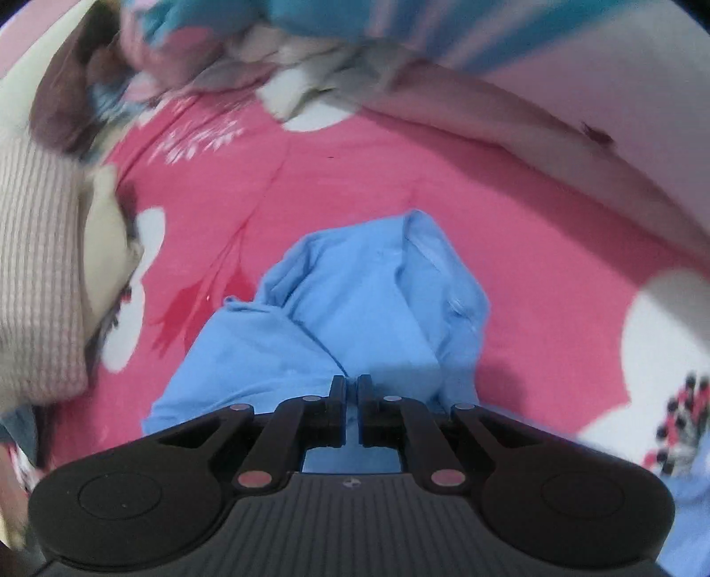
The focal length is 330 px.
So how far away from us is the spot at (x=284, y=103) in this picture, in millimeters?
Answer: 284 mm
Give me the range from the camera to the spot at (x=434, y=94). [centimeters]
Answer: 20.7 cm
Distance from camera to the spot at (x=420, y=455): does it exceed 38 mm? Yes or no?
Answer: Yes
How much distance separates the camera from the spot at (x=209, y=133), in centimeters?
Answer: 34.4 cm
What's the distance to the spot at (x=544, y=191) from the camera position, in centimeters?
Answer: 16.1 cm
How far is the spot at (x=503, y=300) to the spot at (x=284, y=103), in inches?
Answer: 10.9 in
